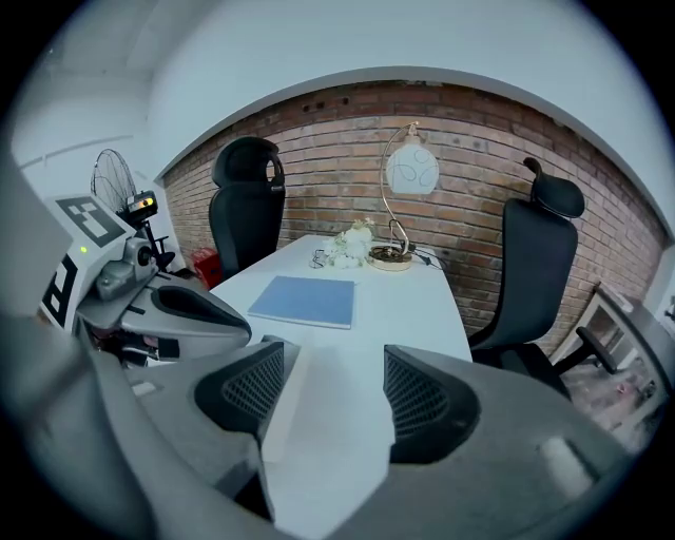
what's the real distance the point at (258, 189) to the point at (194, 230)
[inches] Just the number.
=> 62.4
Guess how far the point at (226, 273) is from the lens. [inches] Just the number.
=> 17.3
closer one? the point at (351, 394) / the point at (194, 230)
=> point at (351, 394)
please estimate depth for the point at (258, 189)
[inches] Just the number.
=> 17.4
Say whether the point at (263, 178) is located less than 9 in from the camera that shot this.
=> no
Figure out whether the point at (296, 305) or the point at (340, 166) is nearer the camera.
=> point at (296, 305)
Determine the distance from the point at (351, 394) to the point at (296, 305). [inches] Just the number.
=> 7.7
